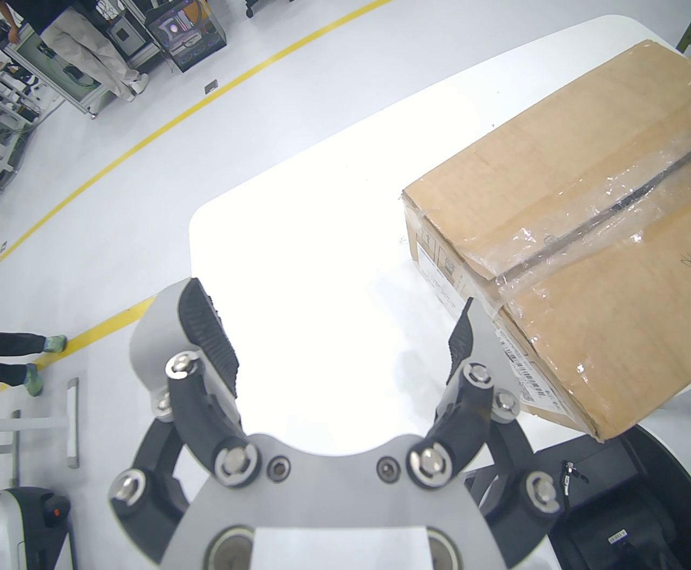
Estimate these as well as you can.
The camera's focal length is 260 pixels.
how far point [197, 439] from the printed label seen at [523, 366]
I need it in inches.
approx 9.3 in
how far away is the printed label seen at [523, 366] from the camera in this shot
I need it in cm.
I'd say 20.5 cm.
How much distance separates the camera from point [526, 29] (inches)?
Maybe 47.9 in.
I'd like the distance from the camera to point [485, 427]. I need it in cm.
Roughly 7.2 cm.
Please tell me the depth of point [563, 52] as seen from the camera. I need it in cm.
I'd say 41.0 cm.
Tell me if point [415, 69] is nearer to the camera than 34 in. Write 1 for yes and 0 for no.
0
